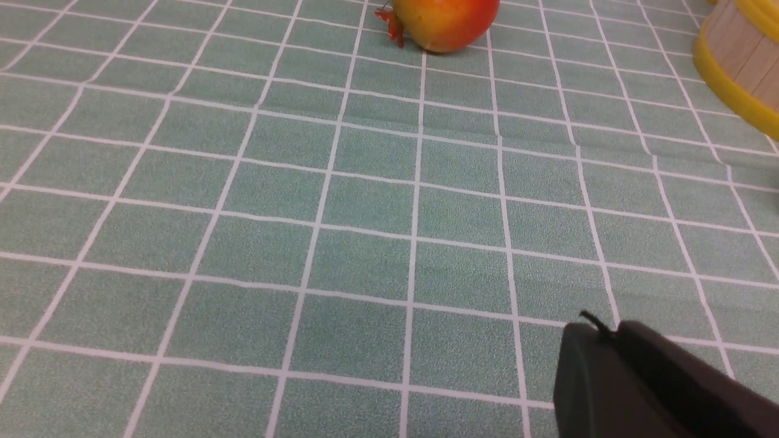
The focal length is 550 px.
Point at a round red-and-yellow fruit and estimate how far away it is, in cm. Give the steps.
Position in the image: (445, 23)
Endpoints: (387, 26), (489, 26)
Apparent span = 489 - 387 = 102 px
Real span ≈ 7.2 cm
Distance = focal length * real span / apparent span = 550 * 7.2 / 102 = 38.8 cm
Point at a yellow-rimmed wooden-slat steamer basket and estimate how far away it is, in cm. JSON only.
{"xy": [737, 43], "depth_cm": 40.1}
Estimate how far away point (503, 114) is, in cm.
36.1
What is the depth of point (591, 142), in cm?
35.4
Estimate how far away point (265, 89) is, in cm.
34.2
